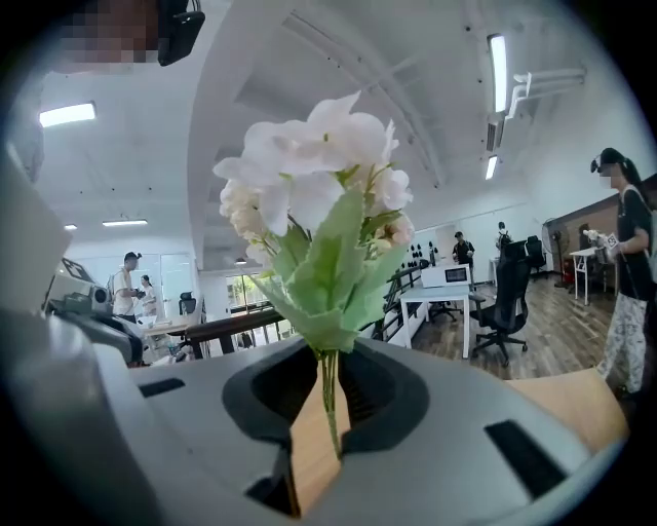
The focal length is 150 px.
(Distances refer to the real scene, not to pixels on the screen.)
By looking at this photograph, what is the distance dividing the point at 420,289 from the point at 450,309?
1.164 meters

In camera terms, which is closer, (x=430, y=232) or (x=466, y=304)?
(x=466, y=304)

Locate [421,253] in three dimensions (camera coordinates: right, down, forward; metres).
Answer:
(4.046, -0.372, 6.183)

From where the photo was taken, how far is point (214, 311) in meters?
5.822

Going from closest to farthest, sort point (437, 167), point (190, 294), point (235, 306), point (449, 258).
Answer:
point (190, 294) → point (437, 167) → point (449, 258) → point (235, 306)

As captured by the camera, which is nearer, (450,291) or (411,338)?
(450,291)

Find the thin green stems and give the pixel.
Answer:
(330, 411)

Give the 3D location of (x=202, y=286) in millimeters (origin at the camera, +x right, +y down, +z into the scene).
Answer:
(-5548, 1074, 5698)

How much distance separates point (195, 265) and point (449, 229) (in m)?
8.904

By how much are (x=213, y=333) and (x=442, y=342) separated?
2353mm

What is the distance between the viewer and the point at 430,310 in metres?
2.585

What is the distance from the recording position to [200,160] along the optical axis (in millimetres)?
850

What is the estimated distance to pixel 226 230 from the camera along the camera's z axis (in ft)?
15.814

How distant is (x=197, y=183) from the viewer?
1071 mm

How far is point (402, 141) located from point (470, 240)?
354.0 cm

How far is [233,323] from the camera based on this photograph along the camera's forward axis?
66.0 cm

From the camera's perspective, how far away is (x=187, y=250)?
3.595 meters

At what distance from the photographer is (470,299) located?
120.8 cm
